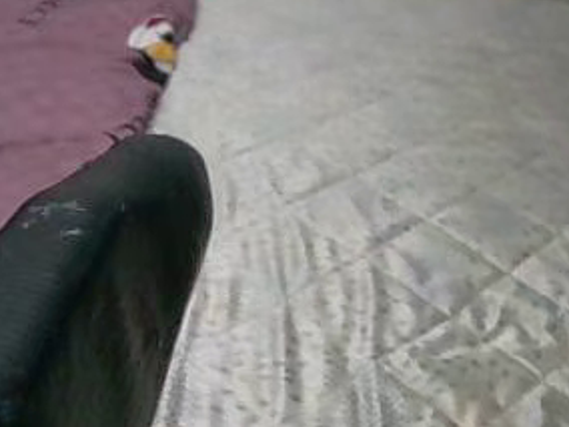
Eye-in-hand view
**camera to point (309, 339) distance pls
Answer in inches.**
The camera is 25.2 in from point (309, 339).

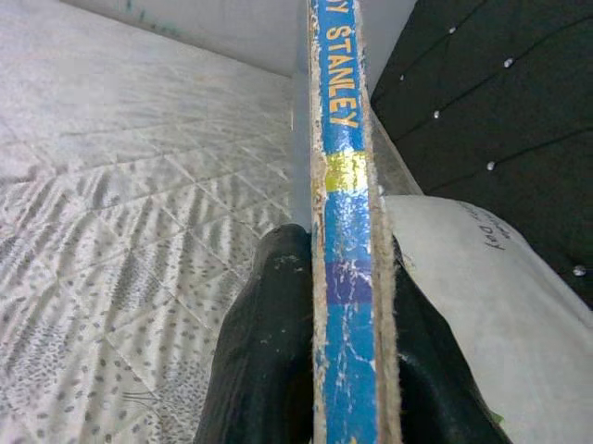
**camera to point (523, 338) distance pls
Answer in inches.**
The camera is 17.1 in from point (523, 338).

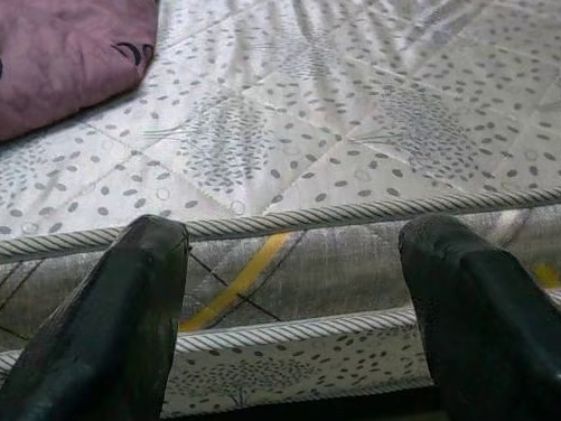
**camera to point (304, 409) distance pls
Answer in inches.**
The camera is 15.9 in from point (304, 409).

